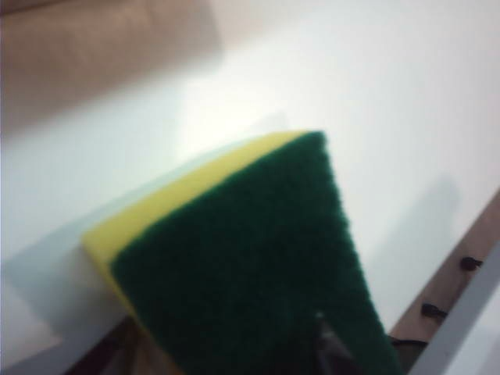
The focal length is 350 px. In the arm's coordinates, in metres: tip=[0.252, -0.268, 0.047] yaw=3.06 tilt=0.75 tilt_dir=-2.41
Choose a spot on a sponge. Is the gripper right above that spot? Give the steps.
Sponge: pixel (250, 258)
Spot straight below the gripper: (214, 325)
Gap right in the picture ≈ 0.012 m
Gap up in the picture ≈ 0.018 m
Picture right, in the arm's axes = (cos(yaw), sin(yaw)) = (cos(3.06), sin(3.06)) = (-0.997, 0.082)
Picture up, in the arm's axes = (-sin(yaw), cos(yaw)) = (-0.082, -0.997)
Move = gap right × picture right + gap up × picture up = 0.012 × (-0.997, 0.082) + 0.018 × (-0.082, -0.997) = (-0.013, -0.017) m
Goal = tip + move = (0.252, -0.268) + (-0.013, -0.017) = (0.239, -0.285) m
Length of the move = √((-0.013)² + (-0.017)²) = 0.021 m
Lined up (within 0.02 m)? 0.021 ≥ 0.02, so no
